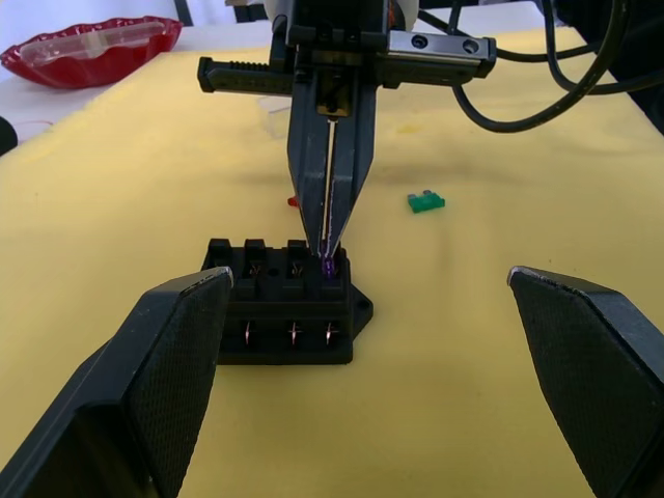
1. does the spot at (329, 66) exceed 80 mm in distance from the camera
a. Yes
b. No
a
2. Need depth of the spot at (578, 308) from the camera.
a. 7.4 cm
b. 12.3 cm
a
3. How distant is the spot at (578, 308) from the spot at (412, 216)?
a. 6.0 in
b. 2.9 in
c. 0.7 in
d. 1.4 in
a
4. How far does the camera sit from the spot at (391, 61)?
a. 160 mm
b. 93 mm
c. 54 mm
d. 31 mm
a
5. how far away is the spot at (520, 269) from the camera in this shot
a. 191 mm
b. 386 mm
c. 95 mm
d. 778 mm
c
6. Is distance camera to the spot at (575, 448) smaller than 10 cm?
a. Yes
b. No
a
